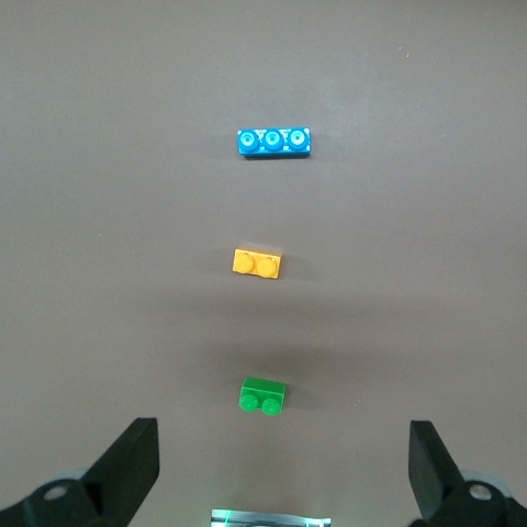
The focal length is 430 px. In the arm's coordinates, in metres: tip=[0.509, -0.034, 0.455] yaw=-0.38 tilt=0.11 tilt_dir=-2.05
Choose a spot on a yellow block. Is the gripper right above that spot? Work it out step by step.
Yellow block: at (257, 265)
Going straight down, the gripper lands at: (309, 250)
Offset right in the image ≈ -0.070 m
Offset up in the image ≈ -0.012 m
Image right, in the arm's axes = (cos(yaw), sin(yaw)) = (cos(-0.38), sin(-0.38)) = (0.929, -0.371)
Image up, in the arm's axes = (-sin(yaw), cos(yaw)) = (0.371, 0.929)
Move = offset right × image right + offset up × image up = -0.070 × (0.929, -0.371) + (-0.012) × (0.371, 0.929) = (-0.069, 0.015) m
Goal = tip + move = (0.509, -0.034) + (-0.069, 0.015) = (0.440, -0.019) m
Distance to move = √((-0.069)² + 0.015²) = 0.071 m
Lined up (within 0.02 m)? 0.071 ≥ 0.02, so no
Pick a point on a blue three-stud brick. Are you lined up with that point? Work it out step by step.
Blue three-stud brick: at (273, 142)
Going straight down, the gripper lands at: (309, 250)
Offset right in the image ≈ -0.041 m
Offset up in the image ≈ 0.148 m
Image right, in the arm's axes = (cos(yaw), sin(yaw)) = (cos(-0.38), sin(-0.38)) = (0.929, -0.371)
Image up, in the arm's axes = (-sin(yaw), cos(yaw)) = (0.371, 0.929)
Move = offset right × image right + offset up × image up = -0.041 × (0.929, -0.371) + 0.148 × (0.371, 0.929) = (0.017, 0.153) m
Goal = tip + move = (0.509, -0.034) + (0.017, 0.153) = (0.526, 0.119) m
Distance to move = √(0.017² + 0.153²) = 0.154 m
Lined up (within 0.02 m)? 0.154 ≥ 0.02, so no
